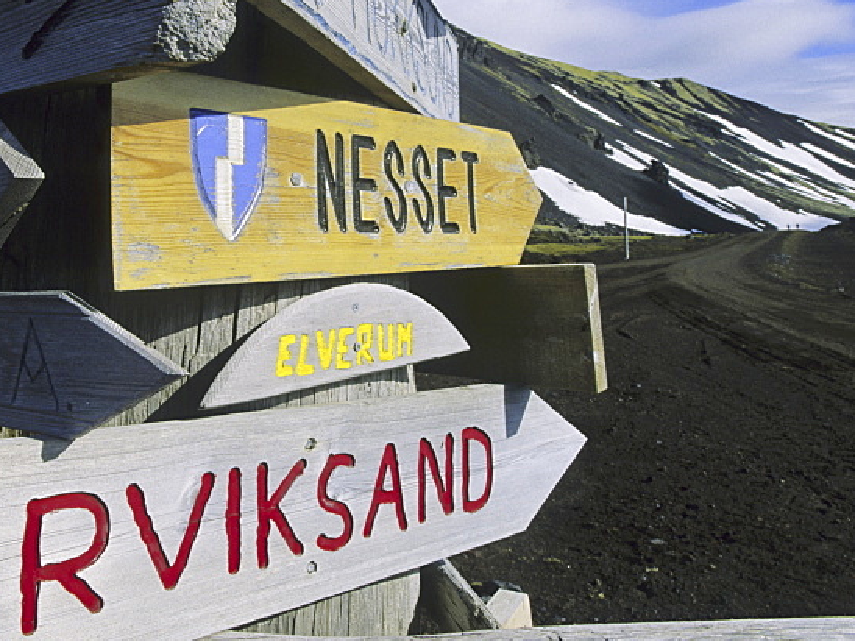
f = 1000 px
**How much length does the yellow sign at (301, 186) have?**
43.8 cm

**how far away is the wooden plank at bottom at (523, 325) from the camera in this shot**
133.6 cm

